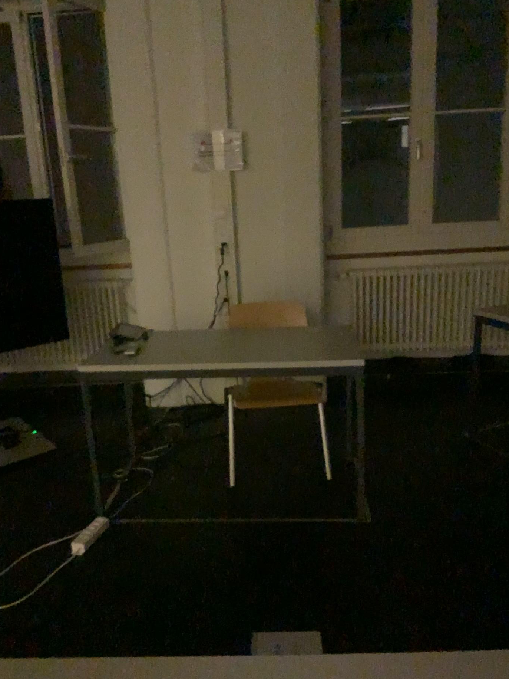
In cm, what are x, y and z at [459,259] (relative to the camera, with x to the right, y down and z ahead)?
(142, -56, 412)

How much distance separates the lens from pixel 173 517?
105 inches

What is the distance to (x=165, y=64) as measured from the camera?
347 centimetres

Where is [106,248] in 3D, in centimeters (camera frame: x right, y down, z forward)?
(-105, -65, 423)

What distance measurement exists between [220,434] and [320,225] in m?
1.41

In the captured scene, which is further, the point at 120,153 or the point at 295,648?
the point at 120,153

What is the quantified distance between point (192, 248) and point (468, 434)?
1.97 m

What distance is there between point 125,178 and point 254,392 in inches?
64.0

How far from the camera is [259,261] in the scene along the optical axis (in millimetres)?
3757

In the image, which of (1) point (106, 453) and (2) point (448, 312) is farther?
(2) point (448, 312)

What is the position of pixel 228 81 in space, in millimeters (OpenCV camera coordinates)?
(-150, -1515, 3479)

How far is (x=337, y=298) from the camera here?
4287 millimetres

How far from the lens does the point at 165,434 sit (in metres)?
3.57

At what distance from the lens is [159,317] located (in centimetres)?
382

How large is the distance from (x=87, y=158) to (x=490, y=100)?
9.03ft

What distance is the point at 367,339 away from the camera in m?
4.27

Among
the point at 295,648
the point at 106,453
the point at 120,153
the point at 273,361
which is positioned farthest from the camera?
the point at 120,153

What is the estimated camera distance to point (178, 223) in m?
3.71

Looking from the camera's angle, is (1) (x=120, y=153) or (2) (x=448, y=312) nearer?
(1) (x=120, y=153)

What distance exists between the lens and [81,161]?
4118mm

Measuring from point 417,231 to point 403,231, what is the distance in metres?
0.09

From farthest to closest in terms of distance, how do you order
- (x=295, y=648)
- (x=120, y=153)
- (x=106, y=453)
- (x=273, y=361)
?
(x=120, y=153), (x=106, y=453), (x=273, y=361), (x=295, y=648)

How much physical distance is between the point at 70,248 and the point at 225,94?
1605mm
